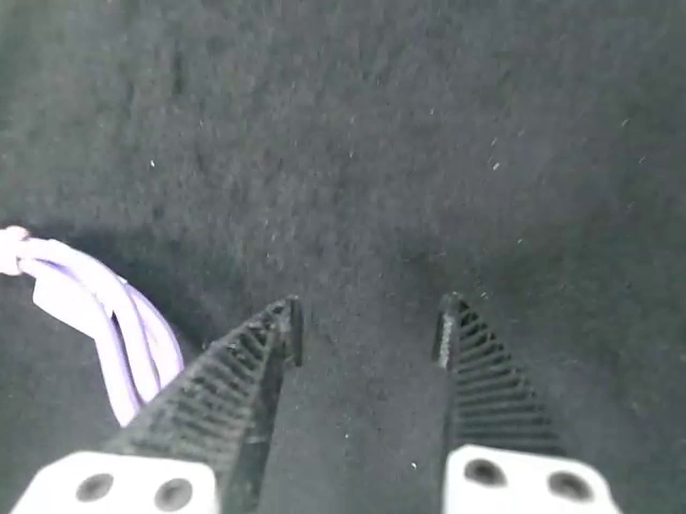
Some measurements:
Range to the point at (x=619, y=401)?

~19 cm

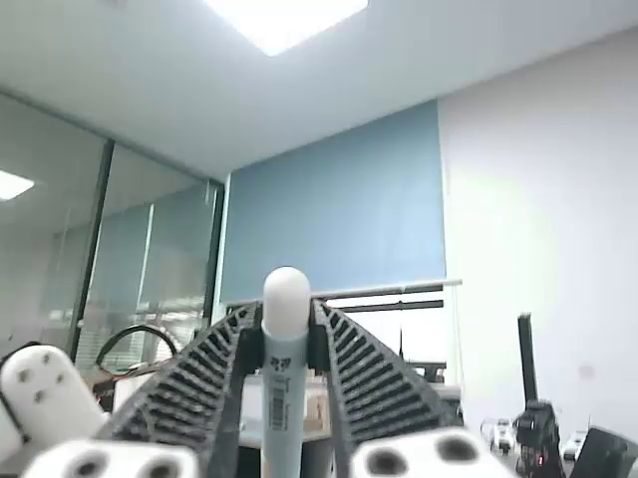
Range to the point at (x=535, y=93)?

~212 cm

